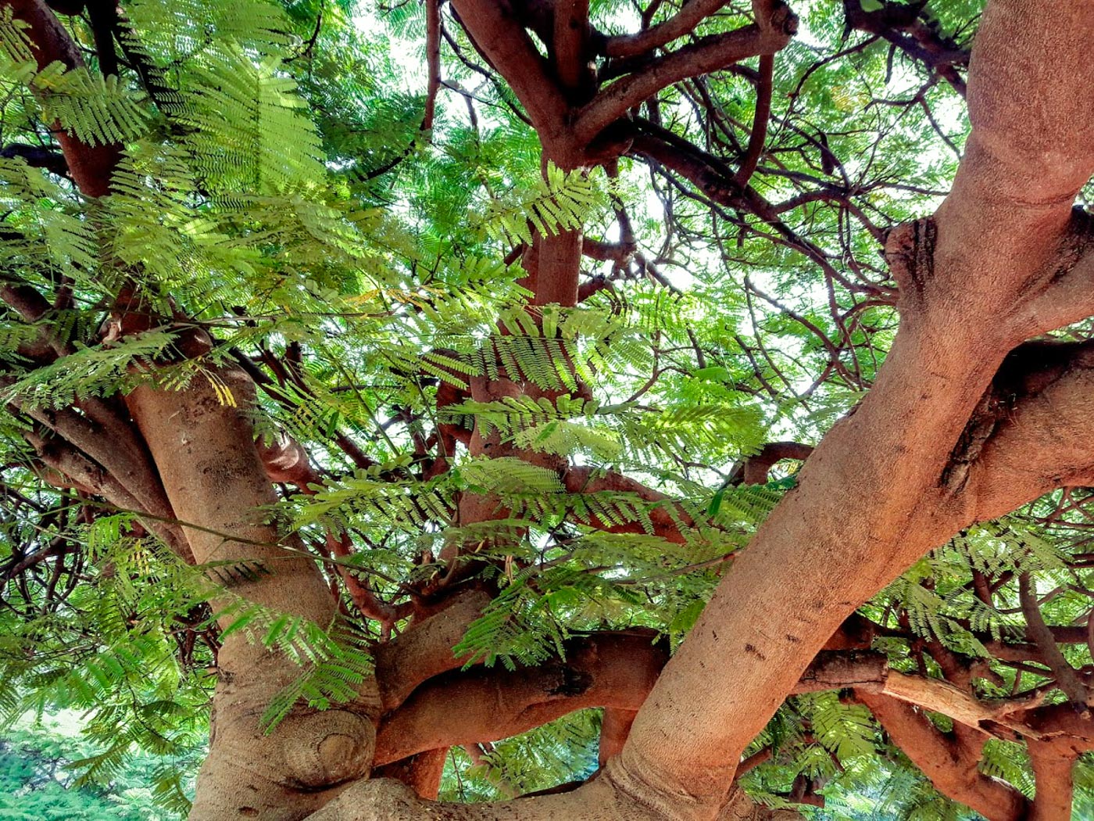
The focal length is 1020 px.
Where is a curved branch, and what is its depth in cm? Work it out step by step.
Location: (522, 694)
Edges: (377, 736), (666, 653)
Size in pixels = sqrt((666 - 377)**2 + (736 - 653)**2) = 301 px
Physical size ~ 54.7 cm
Distance from the camera = focal length * physical size / size in pixels = 1020 * 54.7 / 301 = 185.4 cm
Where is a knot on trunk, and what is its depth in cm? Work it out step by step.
Location: (327, 747)
Edges: (282, 753), (375, 741)
Size in pixels = sqrt((375 - 282)**2 + (753 - 741)**2) = 94 px
Physical size ~ 14.3 cm
Distance from the camera = focal length * physical size / size in pixels = 1020 * 14.3 / 94 = 155.2 cm
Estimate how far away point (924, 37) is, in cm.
181.3
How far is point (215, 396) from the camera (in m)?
1.79
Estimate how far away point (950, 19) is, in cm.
192.3
